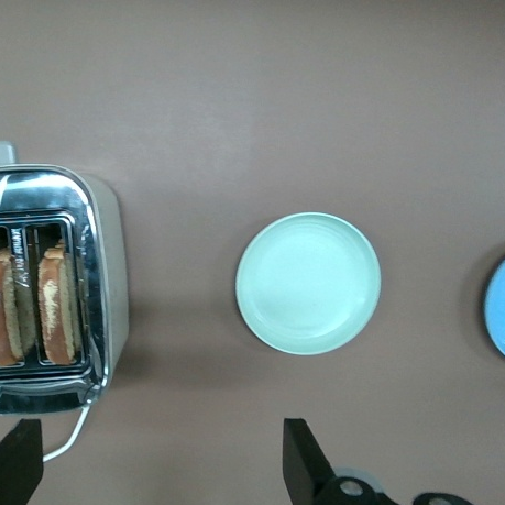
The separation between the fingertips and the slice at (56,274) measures 0.242 meters.
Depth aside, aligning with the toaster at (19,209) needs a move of 0.149 meters left and 0.097 meters up.
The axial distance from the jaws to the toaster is 0.240 meters.
